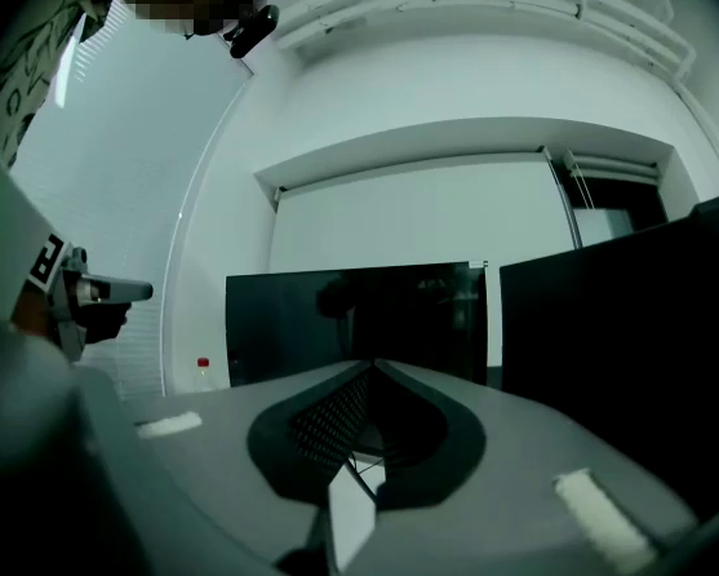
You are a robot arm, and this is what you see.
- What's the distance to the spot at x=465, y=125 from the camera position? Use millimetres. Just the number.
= 487
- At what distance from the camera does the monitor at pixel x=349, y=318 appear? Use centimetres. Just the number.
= 34.1
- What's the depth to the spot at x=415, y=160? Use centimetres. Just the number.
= 68.4
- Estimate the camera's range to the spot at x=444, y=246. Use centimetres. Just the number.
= 60.1
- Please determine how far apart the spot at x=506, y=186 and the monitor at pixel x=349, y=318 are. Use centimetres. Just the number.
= 70.7
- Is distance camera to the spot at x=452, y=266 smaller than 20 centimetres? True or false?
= false
